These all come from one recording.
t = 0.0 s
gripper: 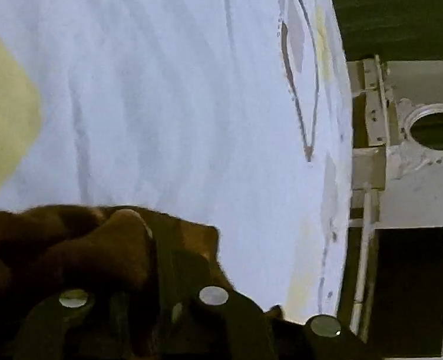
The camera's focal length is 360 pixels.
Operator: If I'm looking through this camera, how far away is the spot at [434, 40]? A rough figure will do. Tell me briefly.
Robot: 9ft from the camera.
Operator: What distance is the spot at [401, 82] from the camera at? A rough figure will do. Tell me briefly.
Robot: Around 10ft.
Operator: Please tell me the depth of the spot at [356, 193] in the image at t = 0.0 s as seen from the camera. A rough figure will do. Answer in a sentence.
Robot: I'd estimate 7ft.
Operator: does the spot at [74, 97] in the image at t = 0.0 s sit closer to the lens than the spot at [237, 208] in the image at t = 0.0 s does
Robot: Yes
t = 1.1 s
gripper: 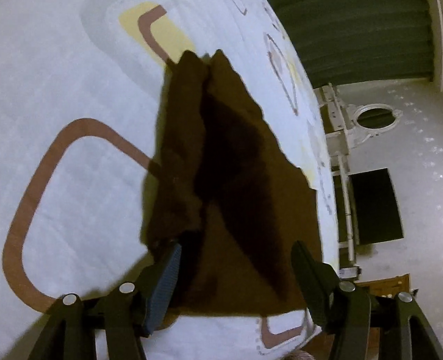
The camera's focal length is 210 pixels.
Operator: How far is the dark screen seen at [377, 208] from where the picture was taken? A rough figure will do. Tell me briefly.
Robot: About 5ft from the camera.
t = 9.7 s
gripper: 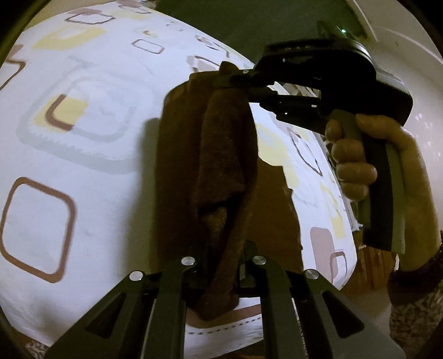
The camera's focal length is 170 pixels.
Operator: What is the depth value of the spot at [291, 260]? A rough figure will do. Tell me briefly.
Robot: Maybe 1ft.
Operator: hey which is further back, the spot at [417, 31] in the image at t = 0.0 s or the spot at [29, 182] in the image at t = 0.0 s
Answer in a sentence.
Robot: The spot at [417, 31] in the image at t = 0.0 s is further away.
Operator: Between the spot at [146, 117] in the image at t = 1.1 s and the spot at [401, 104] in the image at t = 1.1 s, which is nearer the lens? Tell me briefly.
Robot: The spot at [146, 117] in the image at t = 1.1 s.
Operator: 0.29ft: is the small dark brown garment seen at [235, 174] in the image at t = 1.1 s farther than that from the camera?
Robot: Yes
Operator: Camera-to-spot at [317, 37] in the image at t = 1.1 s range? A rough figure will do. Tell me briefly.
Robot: 7ft or so.
